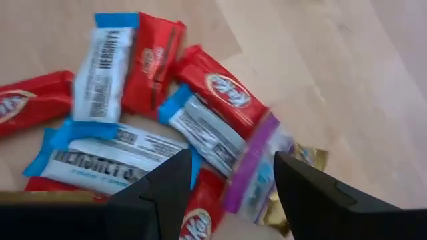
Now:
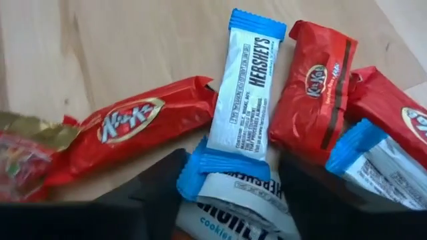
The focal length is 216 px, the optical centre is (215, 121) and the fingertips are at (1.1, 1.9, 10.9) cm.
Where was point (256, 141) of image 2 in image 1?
[104, 109]
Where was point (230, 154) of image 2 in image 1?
[87, 121]
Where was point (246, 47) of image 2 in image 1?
[98, 41]
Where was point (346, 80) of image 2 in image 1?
[169, 58]
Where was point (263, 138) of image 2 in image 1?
[110, 106]
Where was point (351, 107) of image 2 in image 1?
[176, 76]
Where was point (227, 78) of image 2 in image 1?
[82, 67]
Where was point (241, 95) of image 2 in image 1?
[93, 78]
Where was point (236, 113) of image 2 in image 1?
[89, 92]
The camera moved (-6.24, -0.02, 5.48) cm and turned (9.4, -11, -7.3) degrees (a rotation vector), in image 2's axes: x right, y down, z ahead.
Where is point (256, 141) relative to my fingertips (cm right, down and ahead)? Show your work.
Match in image 1: (104, 109)
Lens distortion: small
Corrected for the turn = (104, 109) rotated by (-9.4, 11, 7.3) degrees = (152, 134)
Shift in x = 152 - 256 = -104 px
Pixels from centre = 152 - 215 = -63 px
Depth = (focal length * move right - pixels from centre * move ahead) / shift = (216 * (-6.24) - (-63) * 5.48) / (-104) = (-1347.84 - (-345.24)) / (-104) = -1002.6 / (-104) = 9.6 cm
Right of the camera = (x - centre x) * depth / focal length = (256 - 215) * 9.6 / 216 = 1.8 cm
Down from the camera = (y - centre y) * depth / focal length = (141 - 121) * 9.6 / 216 = 0.9 cm
Offset = (right, down, depth) - fingertips = (1.8, 0.9, 9.6) - (1.1, 1.9, 10.9) = (0.7, -1.0, -1.3) cm
Would the fingertips close on that exact spot? maybe
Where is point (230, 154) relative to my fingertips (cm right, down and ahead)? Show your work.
Match in image 1: (87, 121)
Lens distortion: small
Corrected for the turn = (87, 121) rotated by (-9.4, 11, 7.3) degrees = (136, 143)
Shift in x = 136 - 230 = -94 px
Pixels from centre = 136 - 215 = -79 px
Depth = (focal length * move right - pixels from centre * move ahead) / shift = (216 * (-6.24) - (-79) * 5.48) / (-94) = (-1347.84 - (-432.92)) / (-94) = -914.92 / (-94) = 9.7 cm
Right of the camera = (x - centre x) * depth / focal length = (230 - 215) * 9.7 / 216 = 0.7 cm
Down from the camera = (y - centre y) * depth / focal length = (154 - 121) * 9.7 / 216 = 1.5 cm
Offset = (right, down, depth) - fingertips = (0.7, 1.5, 9.7) - (1.1, 1.9, 10.9) = (-0.4, -0.4, -1.2) cm
Would the fingertips close on that exact spot? yes
